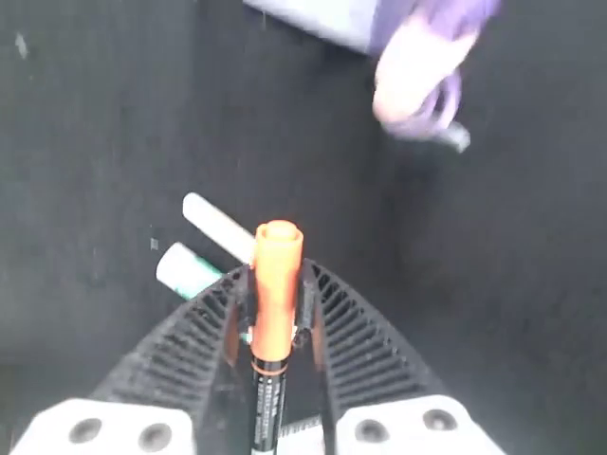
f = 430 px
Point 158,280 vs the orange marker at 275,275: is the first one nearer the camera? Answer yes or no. no
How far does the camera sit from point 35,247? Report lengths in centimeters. about 24.9 centimeters
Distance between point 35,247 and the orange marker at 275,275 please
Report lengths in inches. about 7.7 inches
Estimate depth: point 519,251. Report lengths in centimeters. about 24.7 centimeters
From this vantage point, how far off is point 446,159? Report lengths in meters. about 0.251 meters
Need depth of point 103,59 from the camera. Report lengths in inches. about 9.8 inches
